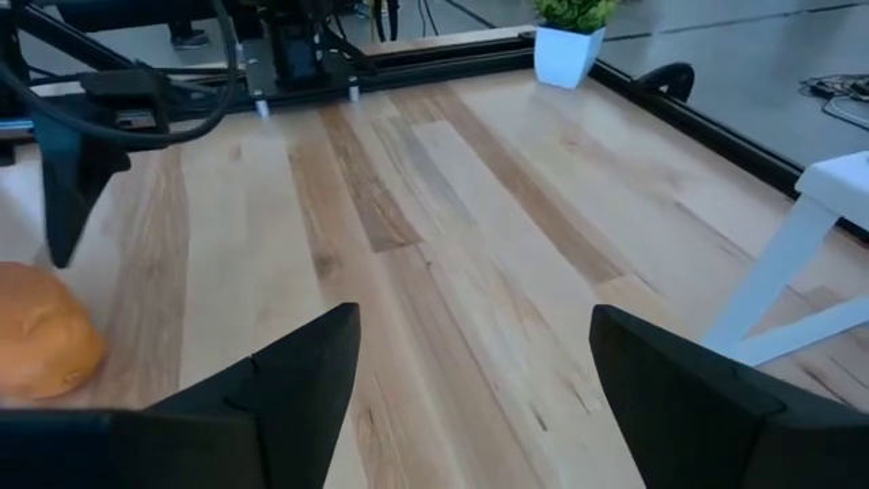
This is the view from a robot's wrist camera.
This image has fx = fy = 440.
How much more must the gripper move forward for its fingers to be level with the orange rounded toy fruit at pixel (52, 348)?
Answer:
Estimated 9.3 cm.
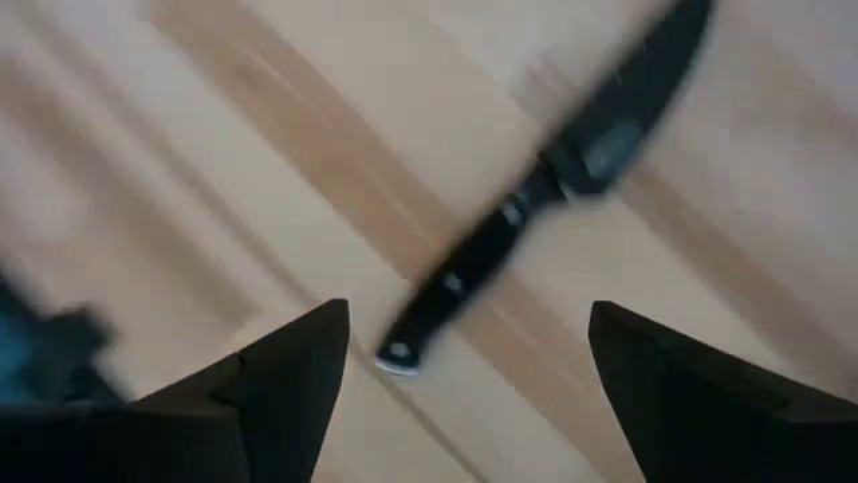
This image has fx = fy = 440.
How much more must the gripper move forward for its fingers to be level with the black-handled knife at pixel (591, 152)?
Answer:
Estimated 7.2 cm.
